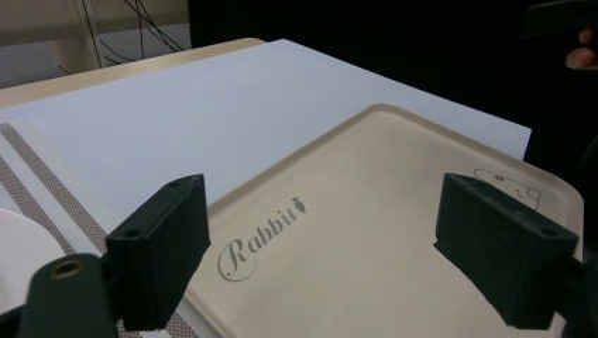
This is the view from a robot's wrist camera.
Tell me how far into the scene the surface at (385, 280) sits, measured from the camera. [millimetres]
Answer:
237mm.
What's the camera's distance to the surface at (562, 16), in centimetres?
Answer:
25.5cm.
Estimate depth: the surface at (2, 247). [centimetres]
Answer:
18.8cm.
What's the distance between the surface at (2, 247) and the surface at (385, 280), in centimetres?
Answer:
25.8cm.
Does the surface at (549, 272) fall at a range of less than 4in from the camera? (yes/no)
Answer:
Yes.
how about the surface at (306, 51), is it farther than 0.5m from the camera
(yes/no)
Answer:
Yes.
